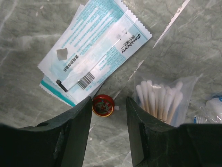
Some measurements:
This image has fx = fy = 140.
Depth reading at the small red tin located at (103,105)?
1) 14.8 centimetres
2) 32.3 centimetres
1
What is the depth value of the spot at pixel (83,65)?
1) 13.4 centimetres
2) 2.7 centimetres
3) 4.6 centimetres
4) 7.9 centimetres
1
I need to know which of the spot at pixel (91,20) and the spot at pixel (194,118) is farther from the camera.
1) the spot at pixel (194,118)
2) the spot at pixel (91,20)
1
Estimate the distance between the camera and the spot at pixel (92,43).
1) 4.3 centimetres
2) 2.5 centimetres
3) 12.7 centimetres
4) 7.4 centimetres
3
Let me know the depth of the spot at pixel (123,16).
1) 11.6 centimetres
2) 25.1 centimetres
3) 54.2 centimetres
1
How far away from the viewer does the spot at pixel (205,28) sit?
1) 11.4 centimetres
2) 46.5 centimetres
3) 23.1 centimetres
1
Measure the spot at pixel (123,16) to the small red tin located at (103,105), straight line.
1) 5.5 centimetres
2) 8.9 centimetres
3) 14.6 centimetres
2
